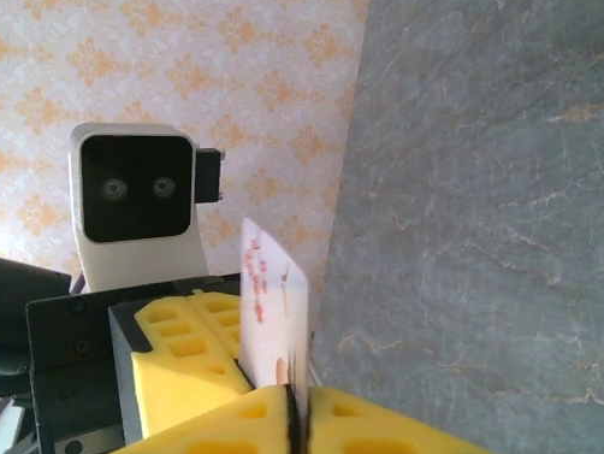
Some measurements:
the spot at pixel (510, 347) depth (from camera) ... 32.0 cm
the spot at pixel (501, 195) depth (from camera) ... 34.0 cm
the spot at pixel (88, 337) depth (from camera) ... 17.0 cm
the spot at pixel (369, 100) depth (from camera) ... 57.8 cm
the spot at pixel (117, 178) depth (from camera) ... 17.3 cm
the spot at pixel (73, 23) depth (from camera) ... 59.1 cm
